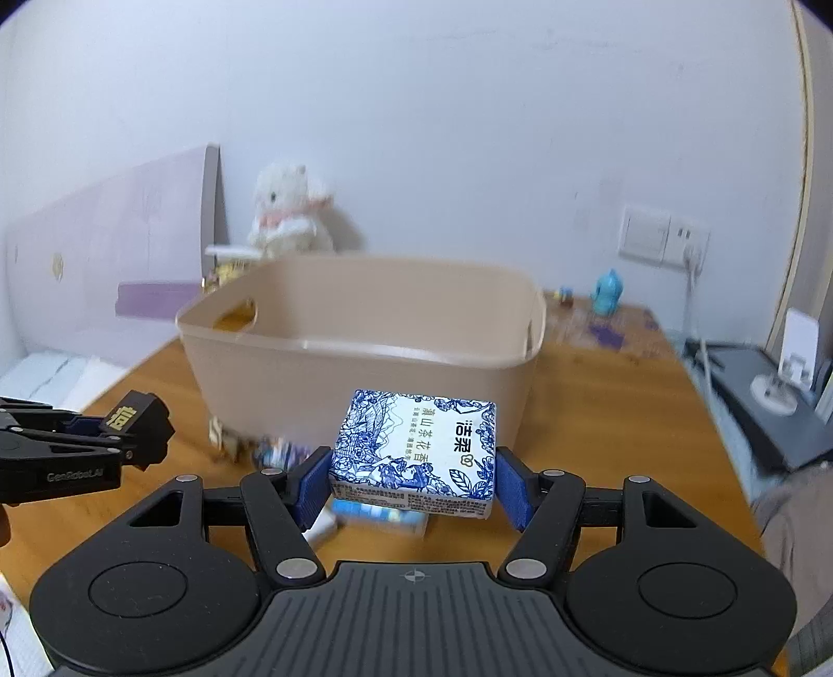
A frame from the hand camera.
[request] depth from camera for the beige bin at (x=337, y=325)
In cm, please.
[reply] Depth: 45.8 cm.
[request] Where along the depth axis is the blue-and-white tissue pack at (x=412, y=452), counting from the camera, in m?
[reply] 0.132 m.
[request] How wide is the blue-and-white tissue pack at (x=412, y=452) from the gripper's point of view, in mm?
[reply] Maybe 56 mm.
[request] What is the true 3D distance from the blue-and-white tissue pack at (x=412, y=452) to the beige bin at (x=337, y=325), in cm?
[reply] Somewhere around 34.7 cm.
